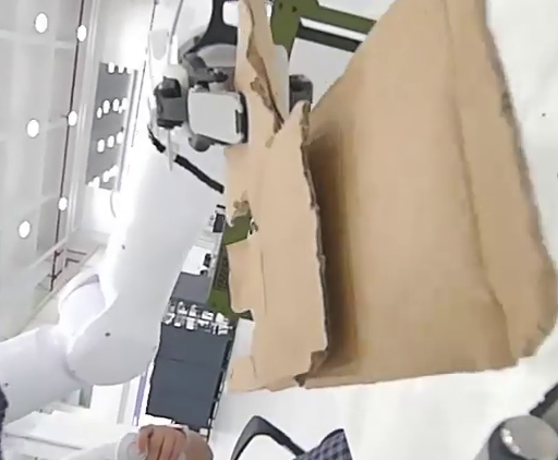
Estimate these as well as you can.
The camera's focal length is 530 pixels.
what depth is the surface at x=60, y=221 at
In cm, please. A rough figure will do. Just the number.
564
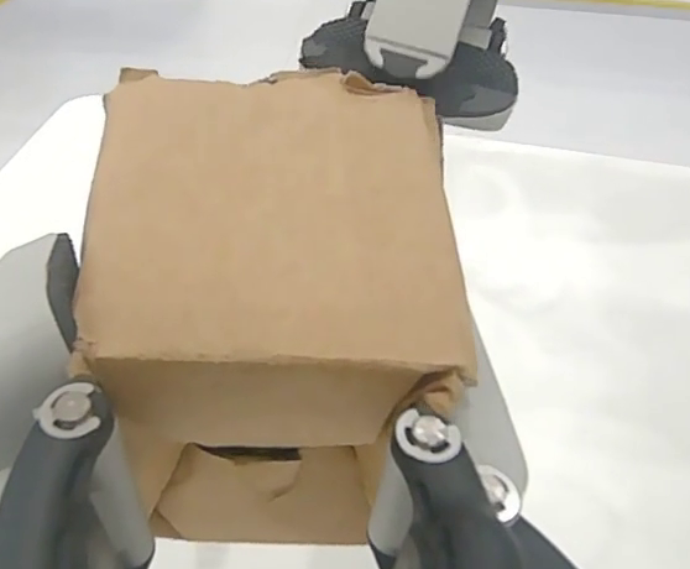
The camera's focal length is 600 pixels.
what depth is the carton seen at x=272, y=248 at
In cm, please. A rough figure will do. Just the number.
10
